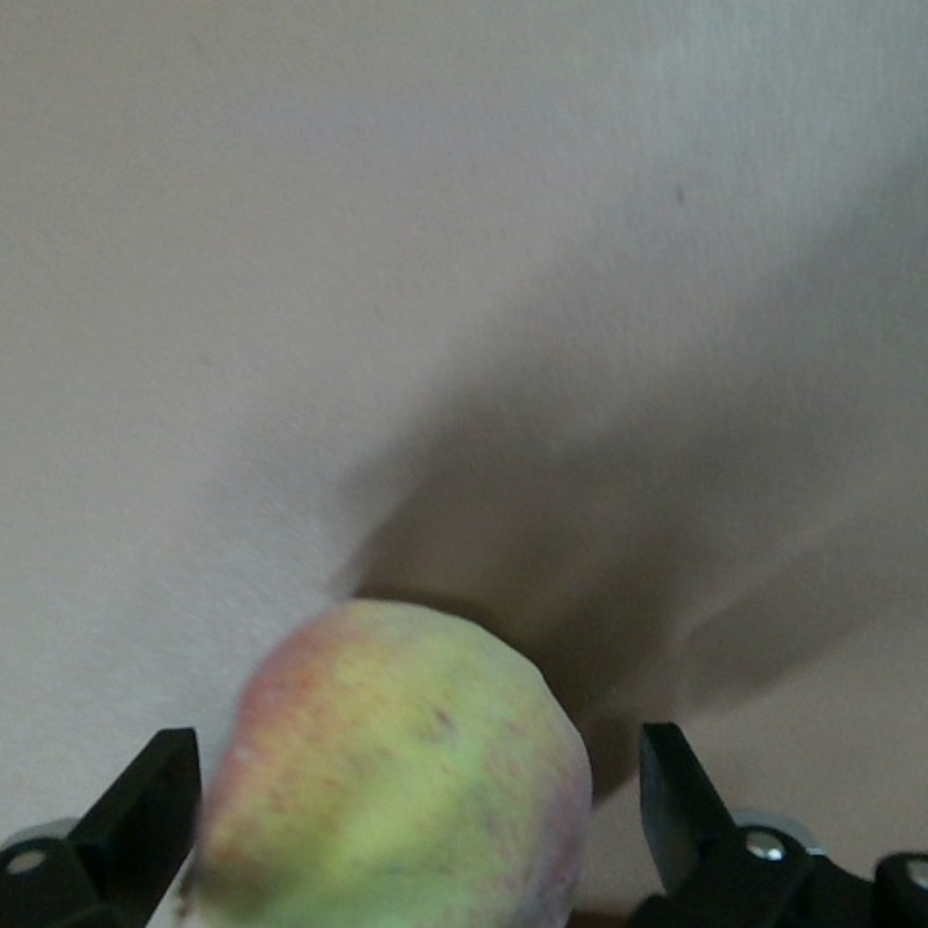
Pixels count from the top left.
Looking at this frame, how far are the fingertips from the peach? Roughly 40 mm.
